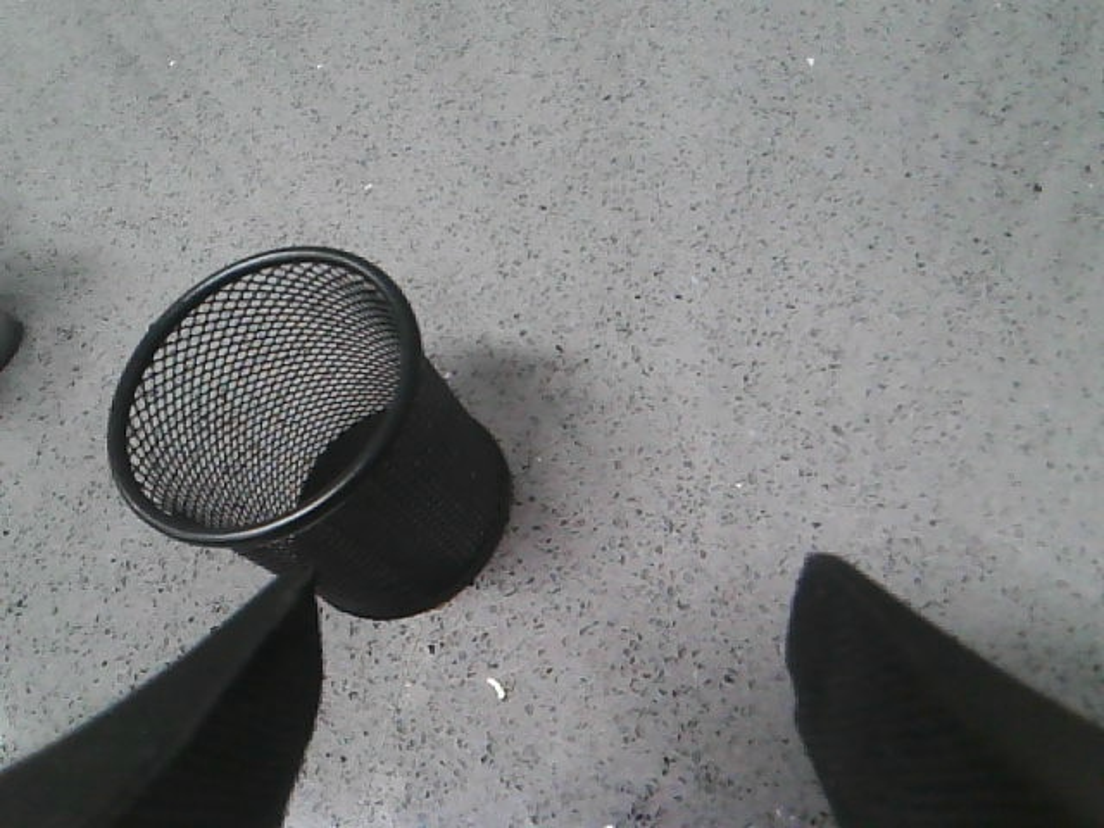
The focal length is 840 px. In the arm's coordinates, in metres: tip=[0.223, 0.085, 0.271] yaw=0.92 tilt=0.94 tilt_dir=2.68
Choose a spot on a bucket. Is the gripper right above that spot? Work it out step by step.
Bucket: pixel (416, 501)
Where the gripper would land: (703, 778)
Error right in the picture ≈ -0.063 m
Error up in the picture ≈ 0.065 m
Picture right, in the arm's axes = (cos(yaw), sin(yaw)) = (cos(0.92), sin(0.92)) = (0.606, 0.796)
Picture up, in the arm's axes = (-sin(yaw), cos(yaw)) = (-0.796, 0.606)
Move = error right × picture right + error up × picture up = -0.063 × (0.606, 0.796) + 0.065 × (-0.796, 0.606) = (-0.090, -0.011) m
Target = tip + move = (0.223, 0.085) + (-0.090, -0.011) = (0.133, 0.074) m
Distance to move = √((-0.090)² + (-0.011)²) = 0.091 m
Lined up (within 0.02 m)? 0.091 ≥ 0.02, so no
